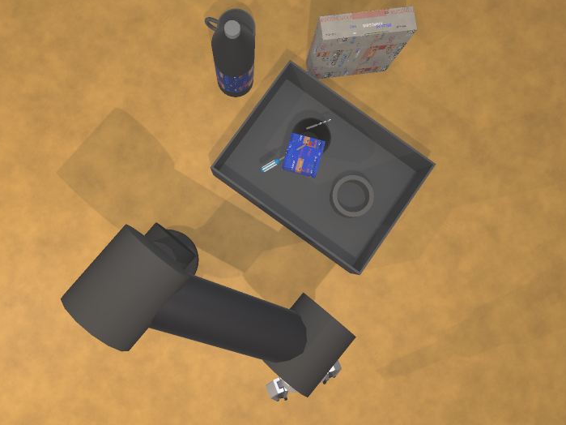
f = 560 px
<question>What's the distance to the bottle at (x=234, y=58) from the camera position, in centimetres?</question>
<answer>110 cm.</answer>
<question>Work out whether the point at (x=341, y=23) or the point at (x=96, y=294) is the more distant one.</question>
<answer>The point at (x=341, y=23).</answer>
<question>The bottle at (x=234, y=58) is how far from the point at (x=96, y=294), in centimetres?</question>
<answer>61 cm.</answer>
<question>Range to the box at (x=303, y=156), in centimetres?</question>
<answer>122 cm.</answer>
<question>Is the point at (x=334, y=100) more than 71 cm from where the picture was taken? Return a boolean.</question>
<answer>True</answer>
<question>What is the depth value of the point at (x=227, y=157), in centimetres?</question>
<answer>131 cm.</answer>
<question>Depth of the point at (x=397, y=199) from the viewer, in centimetres?</question>
<answer>135 cm.</answer>
